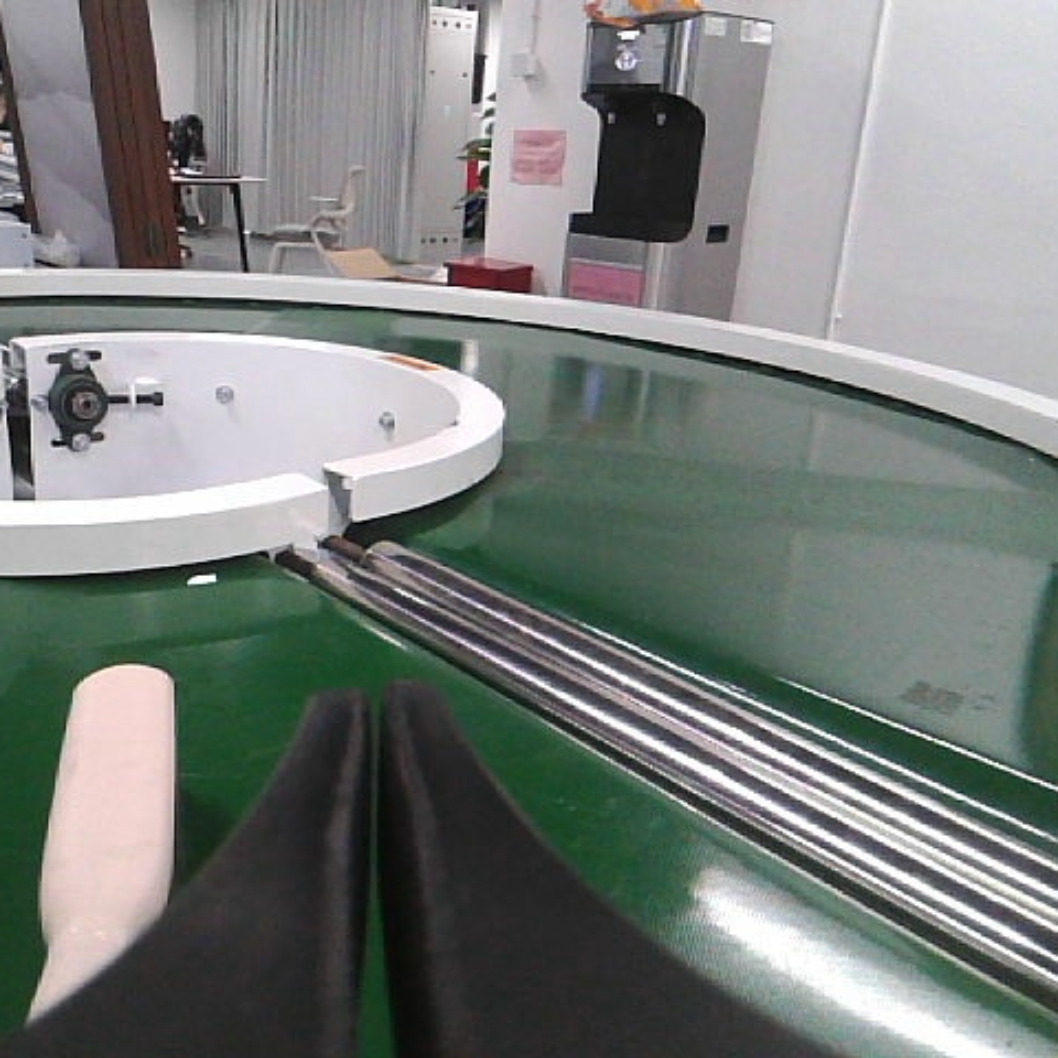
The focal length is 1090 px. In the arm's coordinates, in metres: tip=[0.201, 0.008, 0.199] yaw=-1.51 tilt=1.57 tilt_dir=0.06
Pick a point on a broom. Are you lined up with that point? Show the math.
Broom: at (113, 827)
Spot straight below the gripper: below the image
Error right in the image ≈ -0.066 m
Error up in the image ≈ 0.163 m
Image right, in the arm's axes = (cos(yaw), sin(yaw)) = (cos(-1.51), sin(-1.51)) = (0.061, -0.998)
Image up, in the arm's axes = (-sin(yaw), cos(yaw)) = (0.998, 0.061)
Move = error right * image right + error up * image up = -0.066 * (0.061, -0.998) + 0.163 * (0.998, 0.061) = (0.159, 0.076) m
Goal = tip + move = (0.201, 0.008) + (0.159, 0.076) = (0.360, 0.084) m
Length of the move = sqrt(0.159^2 + 0.076^2) = 0.176 m
Lined up (within 0.02 m)? 0.176 >= 0.02, so no
